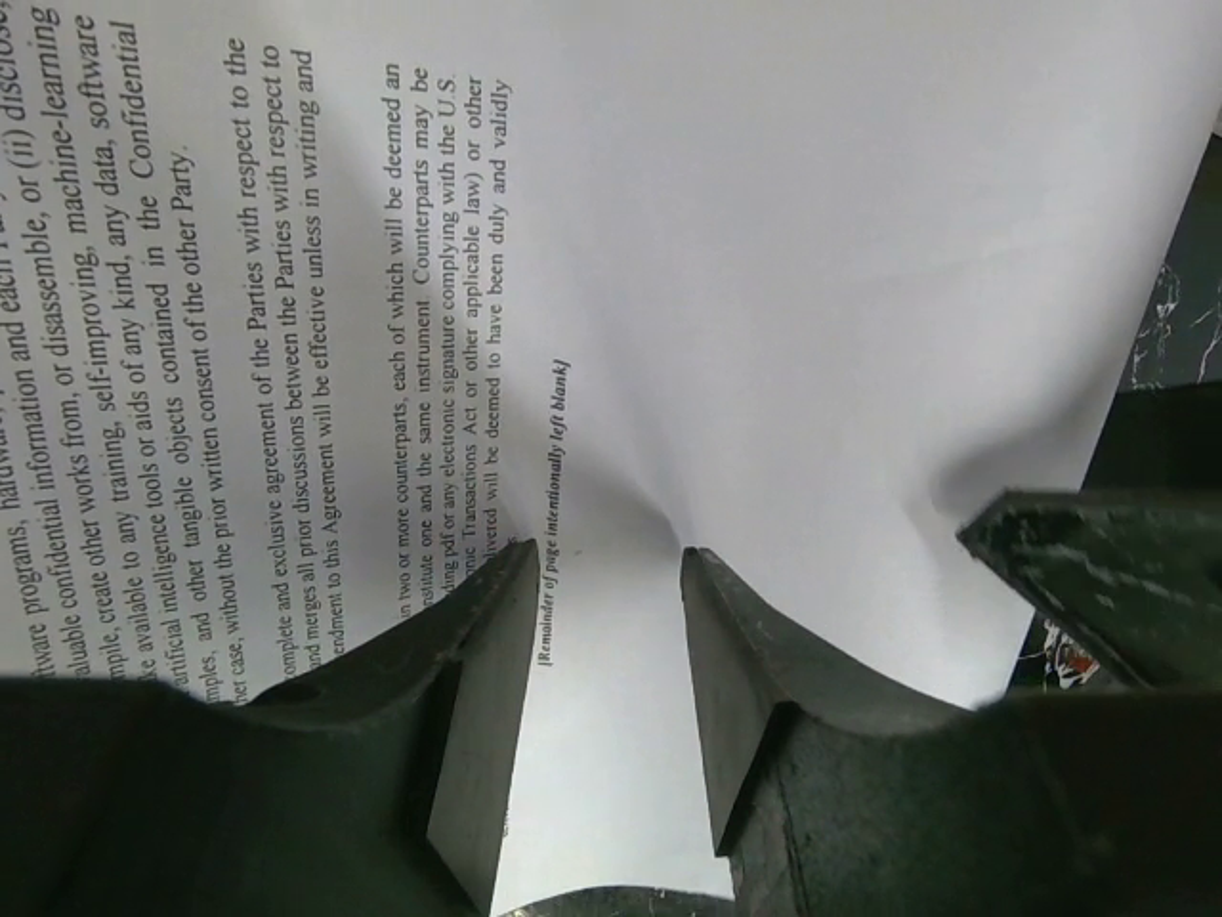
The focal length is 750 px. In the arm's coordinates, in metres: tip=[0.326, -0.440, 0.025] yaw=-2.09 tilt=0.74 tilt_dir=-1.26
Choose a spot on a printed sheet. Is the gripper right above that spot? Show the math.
Printed sheet: pixel (764, 230)
Going straight down, the gripper lands at: (584, 546)
Gap right in the image ≈ 0.038 m
Gap up in the image ≈ 0.063 m
Image right, in the arm's axes = (cos(yaw), sin(yaw)) = (cos(-2.09), sin(-2.09)) = (-0.496, -0.868)
Image up, in the arm's axes = (-sin(yaw), cos(yaw)) = (0.868, -0.496)
Move = gap right × image right + gap up × image up = 0.038 × (-0.496, -0.868) + 0.063 × (0.868, -0.496) = (0.036, -0.064) m
Target = tip + move = (0.326, -0.440) + (0.036, -0.064) = (0.362, -0.504) m
Distance to move = √(0.036² + (-0.064)²) = 0.073 m
Lined up (within 0.02 m)? 0.073 ≥ 0.02, so no
